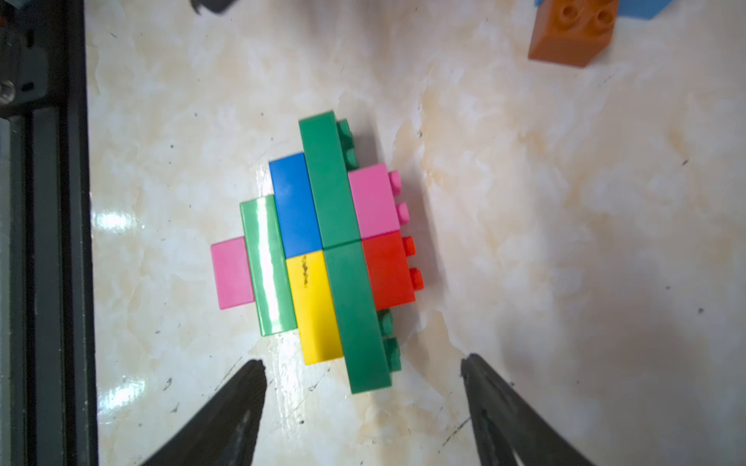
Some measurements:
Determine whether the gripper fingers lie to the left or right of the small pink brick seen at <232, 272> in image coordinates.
right
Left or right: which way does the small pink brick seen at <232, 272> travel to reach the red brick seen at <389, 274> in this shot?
right
